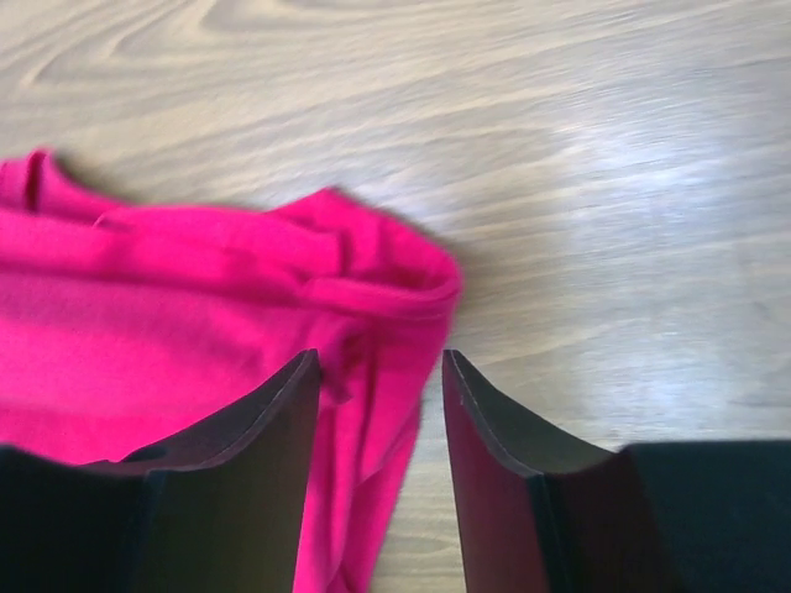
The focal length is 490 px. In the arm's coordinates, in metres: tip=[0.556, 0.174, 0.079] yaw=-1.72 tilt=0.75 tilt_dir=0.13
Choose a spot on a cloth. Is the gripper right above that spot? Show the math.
Cloth: at (168, 309)
Going straight down, the gripper lands at: (410, 332)
Gap right in the image ≈ -0.085 m
Gap up in the image ≈ 0.013 m
Image right, in the arm's axes = (cos(yaw), sin(yaw)) = (cos(-1.72), sin(-1.72)) = (-0.149, -0.989)
Image up, in the arm's axes = (-sin(yaw), cos(yaw)) = (0.989, -0.149)
Move = gap right · image right + gap up · image up = -0.085 · (-0.149, -0.989) + 0.013 · (0.989, -0.149) = (0.026, 0.082) m
New position = tip + move = (0.556, 0.174) + (0.026, 0.082) = (0.582, 0.256) m
Distance to move = √(0.026² + 0.082²) = 0.086 m
Lined up (within 0.02 m)? 0.086 ≥ 0.02, so no
